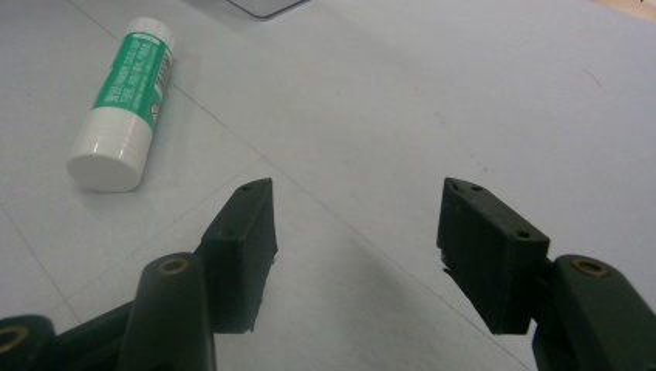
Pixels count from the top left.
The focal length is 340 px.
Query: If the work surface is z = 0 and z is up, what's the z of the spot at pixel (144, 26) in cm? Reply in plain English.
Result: It's 2.5 centimetres up.
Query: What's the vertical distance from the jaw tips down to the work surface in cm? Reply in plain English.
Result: I'd estimate 3.1 centimetres.
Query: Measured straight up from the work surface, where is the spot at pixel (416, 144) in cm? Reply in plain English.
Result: Its height is 0.0 centimetres.
